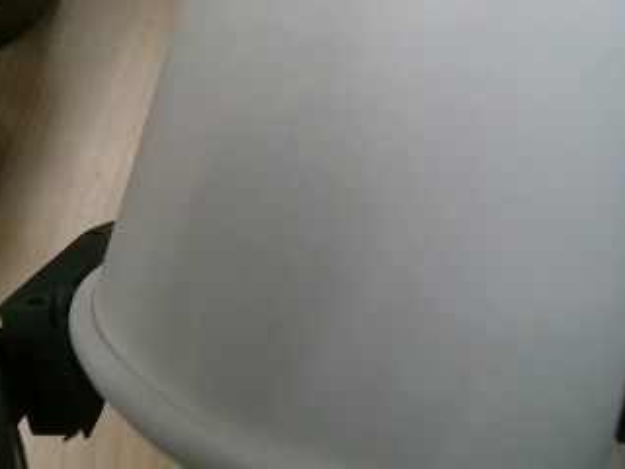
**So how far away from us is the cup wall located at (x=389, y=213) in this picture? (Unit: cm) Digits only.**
5.1

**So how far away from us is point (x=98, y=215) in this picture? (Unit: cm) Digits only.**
16.8

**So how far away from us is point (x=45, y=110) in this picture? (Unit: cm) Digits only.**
17.1

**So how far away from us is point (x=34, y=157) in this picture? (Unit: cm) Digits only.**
16.5

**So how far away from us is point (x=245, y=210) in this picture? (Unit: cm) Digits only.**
5.5

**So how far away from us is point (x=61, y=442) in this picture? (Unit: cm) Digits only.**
14.5

